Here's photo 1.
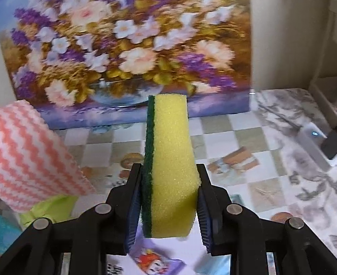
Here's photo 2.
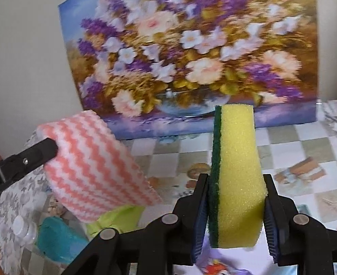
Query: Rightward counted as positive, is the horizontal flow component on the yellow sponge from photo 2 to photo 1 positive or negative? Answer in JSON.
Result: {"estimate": "negative"}
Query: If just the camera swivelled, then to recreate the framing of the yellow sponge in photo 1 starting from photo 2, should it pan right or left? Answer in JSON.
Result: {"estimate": "right"}
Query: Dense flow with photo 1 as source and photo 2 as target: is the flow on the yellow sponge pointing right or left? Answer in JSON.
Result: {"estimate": "right"}
